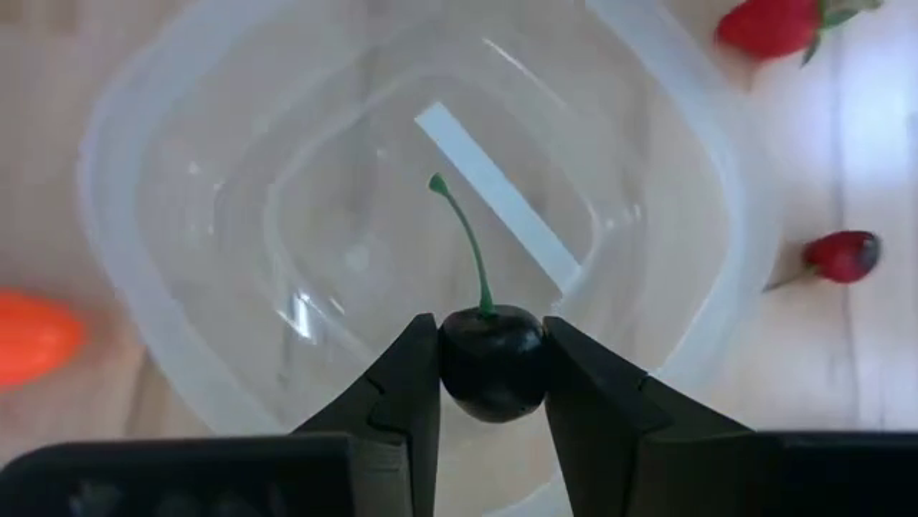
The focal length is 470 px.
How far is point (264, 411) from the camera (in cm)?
15.6
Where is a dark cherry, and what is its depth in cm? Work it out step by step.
Pixel: (492, 346)
Edges: (490, 314), (498, 421)
Size in the image = √((498 − 490)² + (421 − 314)²) = 107 px
Physical size ≈ 2.3 cm
Distance from the camera = focal length × physical size / size in the image = 470 × 2.3 / 107 = 10.1 cm
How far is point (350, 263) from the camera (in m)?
0.167
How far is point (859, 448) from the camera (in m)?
0.036
